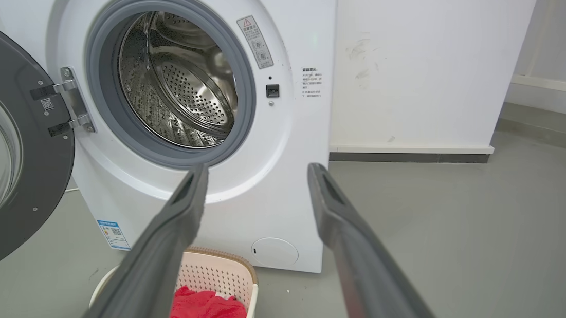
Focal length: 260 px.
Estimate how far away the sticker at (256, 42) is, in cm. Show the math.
Real size ~ 8.2 cm
Edges: (244, 18), (268, 66)
Size in pixels = sqrt((268 - 244)**2 + (66 - 18)**2) = 54 px
Distance from the camera = focal length * real size / size in pixels = 260 * 8.2 / 54 = 39.5 cm
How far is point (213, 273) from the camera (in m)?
0.597
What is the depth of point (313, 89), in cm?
41.0
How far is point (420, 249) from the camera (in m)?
0.703
